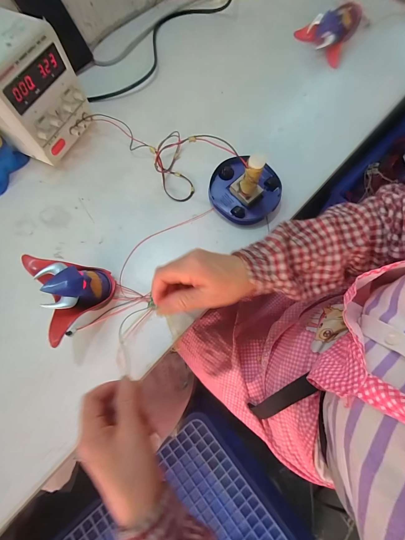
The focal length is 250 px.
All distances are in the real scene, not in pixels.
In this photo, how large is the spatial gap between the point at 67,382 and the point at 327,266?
1.190ft

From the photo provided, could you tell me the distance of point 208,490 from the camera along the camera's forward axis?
1.894 feet

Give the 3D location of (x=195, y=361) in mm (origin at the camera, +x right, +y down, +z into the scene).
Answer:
(-14, 188, 510)

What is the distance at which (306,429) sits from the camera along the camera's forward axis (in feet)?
1.090

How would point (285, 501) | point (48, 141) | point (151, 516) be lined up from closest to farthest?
point (151, 516) → point (48, 141) → point (285, 501)

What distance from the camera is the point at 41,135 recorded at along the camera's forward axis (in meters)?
0.383

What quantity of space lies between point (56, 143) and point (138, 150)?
0.447 feet

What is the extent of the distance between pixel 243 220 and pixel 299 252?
0.406 feet

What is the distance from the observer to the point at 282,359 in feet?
1.340

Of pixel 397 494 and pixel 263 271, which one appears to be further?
pixel 263 271

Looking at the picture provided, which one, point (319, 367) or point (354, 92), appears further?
point (354, 92)

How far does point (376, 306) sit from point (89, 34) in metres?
0.750

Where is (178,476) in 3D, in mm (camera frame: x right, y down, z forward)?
(-58, 487, 586)

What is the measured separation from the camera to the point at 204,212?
40.3cm

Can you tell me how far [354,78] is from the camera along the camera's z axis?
0.571m

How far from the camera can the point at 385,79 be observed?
0.592 meters

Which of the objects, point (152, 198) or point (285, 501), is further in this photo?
point (285, 501)

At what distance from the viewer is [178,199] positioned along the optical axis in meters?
0.414

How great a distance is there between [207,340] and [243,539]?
0.449 m

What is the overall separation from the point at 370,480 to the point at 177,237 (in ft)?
1.096

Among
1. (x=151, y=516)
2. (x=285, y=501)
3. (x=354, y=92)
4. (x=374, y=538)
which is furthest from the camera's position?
(x=285, y=501)

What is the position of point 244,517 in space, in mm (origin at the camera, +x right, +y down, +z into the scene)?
(93, 552, 555)

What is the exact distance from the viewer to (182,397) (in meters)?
0.640
